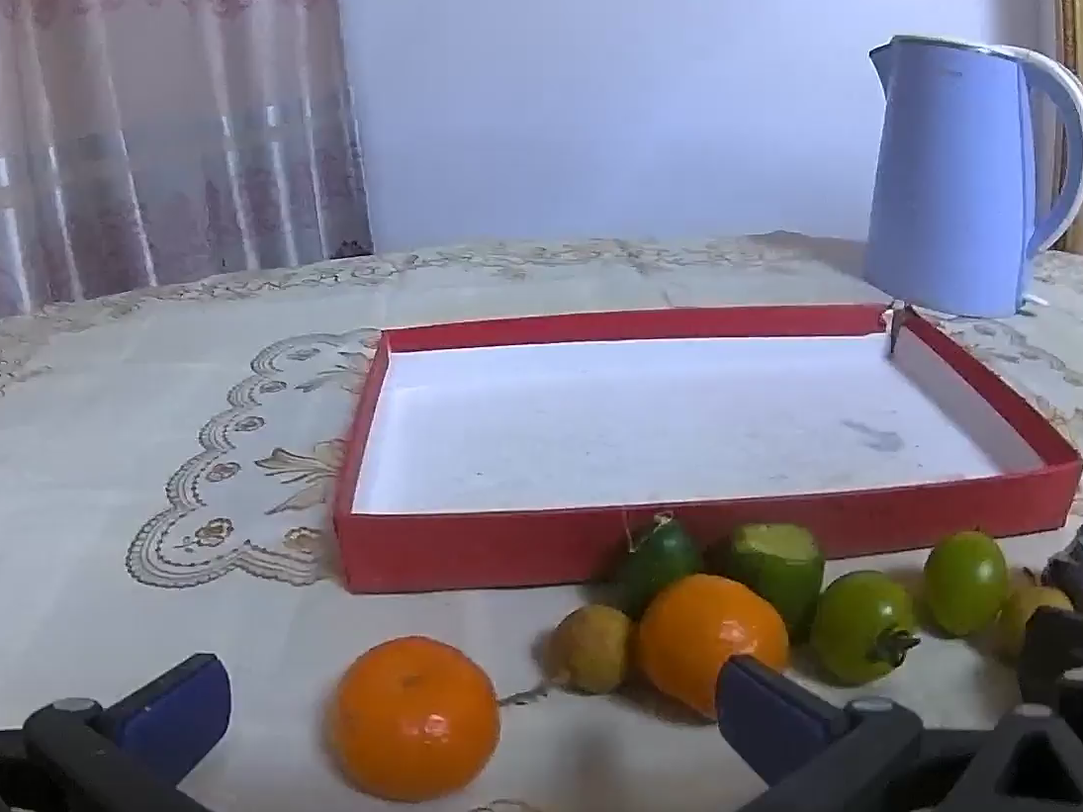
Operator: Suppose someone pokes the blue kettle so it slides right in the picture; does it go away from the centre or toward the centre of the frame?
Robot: away from the centre
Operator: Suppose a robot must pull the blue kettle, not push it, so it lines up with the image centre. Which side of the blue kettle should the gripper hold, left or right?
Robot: left
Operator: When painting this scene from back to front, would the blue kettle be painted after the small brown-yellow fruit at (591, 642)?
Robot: no
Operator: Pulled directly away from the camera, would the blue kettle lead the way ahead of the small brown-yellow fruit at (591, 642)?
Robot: yes
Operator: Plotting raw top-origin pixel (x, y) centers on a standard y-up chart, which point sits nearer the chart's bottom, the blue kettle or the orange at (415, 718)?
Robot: the blue kettle
